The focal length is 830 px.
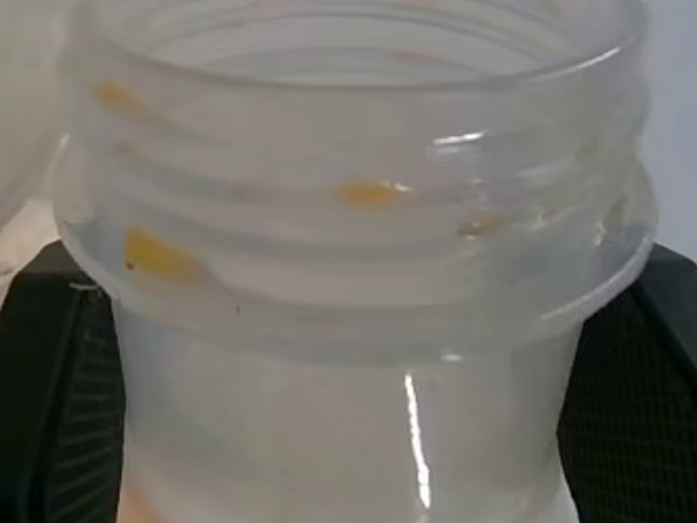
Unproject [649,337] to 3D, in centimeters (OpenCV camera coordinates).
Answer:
(2.5, 0.6, 7.6)

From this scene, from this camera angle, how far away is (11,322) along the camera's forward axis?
6.9cm

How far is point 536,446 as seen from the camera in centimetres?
8.8

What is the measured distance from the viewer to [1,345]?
0.219 ft

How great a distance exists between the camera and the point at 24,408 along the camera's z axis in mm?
62

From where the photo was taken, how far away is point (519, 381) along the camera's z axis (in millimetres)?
80

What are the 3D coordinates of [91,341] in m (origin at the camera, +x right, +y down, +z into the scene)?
(-0.022, 0.007, 0.071)

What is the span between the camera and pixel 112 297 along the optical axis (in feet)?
0.24

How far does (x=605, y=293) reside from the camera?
0.08 meters

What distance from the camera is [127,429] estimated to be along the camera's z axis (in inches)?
3.24

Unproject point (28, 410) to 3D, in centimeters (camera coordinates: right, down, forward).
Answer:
(-2.4, 1.1, 6.1)

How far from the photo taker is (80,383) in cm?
6.6
